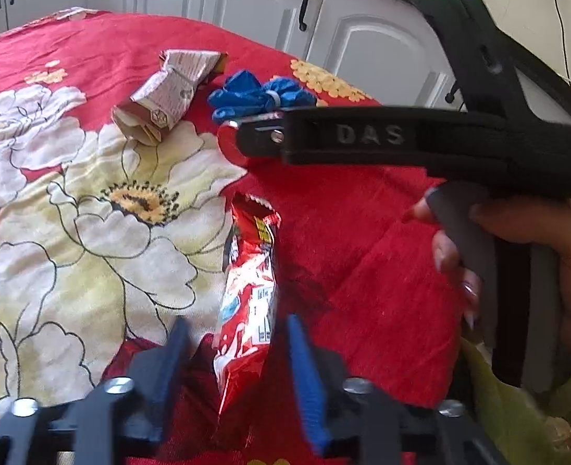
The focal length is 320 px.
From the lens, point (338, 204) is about 19.7 centimeters away.
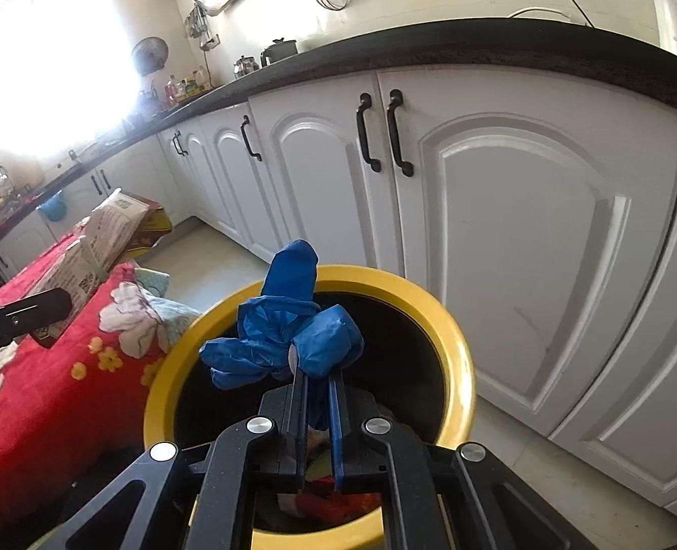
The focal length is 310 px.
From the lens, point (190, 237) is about 169.0 centimeters away.
